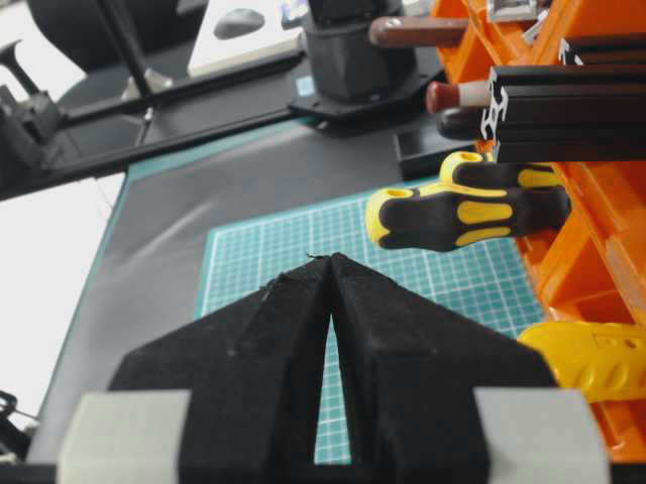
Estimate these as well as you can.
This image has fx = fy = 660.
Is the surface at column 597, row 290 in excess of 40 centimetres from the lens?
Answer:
no
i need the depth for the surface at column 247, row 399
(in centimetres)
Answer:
approximately 7.3 centimetres
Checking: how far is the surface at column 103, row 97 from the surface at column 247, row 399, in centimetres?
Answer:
approximately 161.6 centimetres
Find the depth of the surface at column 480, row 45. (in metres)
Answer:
approximately 0.403 metres
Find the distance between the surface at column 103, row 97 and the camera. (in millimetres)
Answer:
approximately 1559 millimetres
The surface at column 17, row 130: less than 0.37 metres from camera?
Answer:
no
